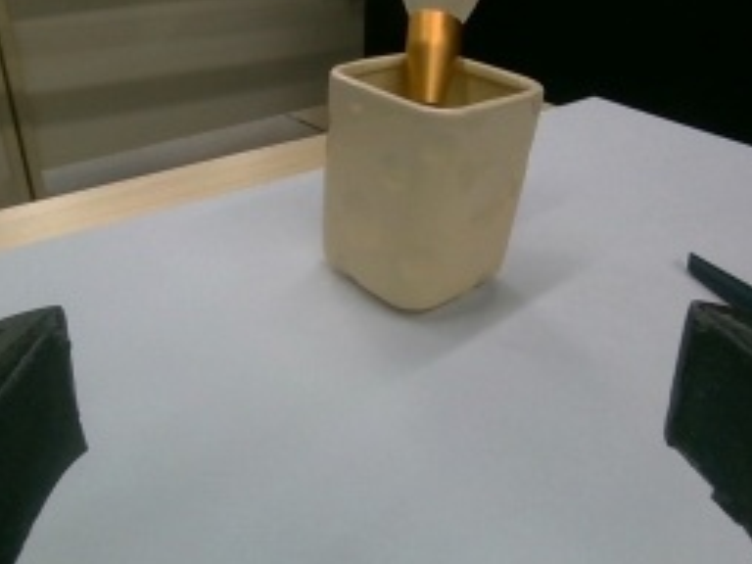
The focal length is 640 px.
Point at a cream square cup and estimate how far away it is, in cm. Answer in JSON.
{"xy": [427, 163], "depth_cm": 27.2}
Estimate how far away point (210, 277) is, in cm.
34.6
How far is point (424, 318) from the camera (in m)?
0.323
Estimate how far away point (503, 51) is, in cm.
113.0
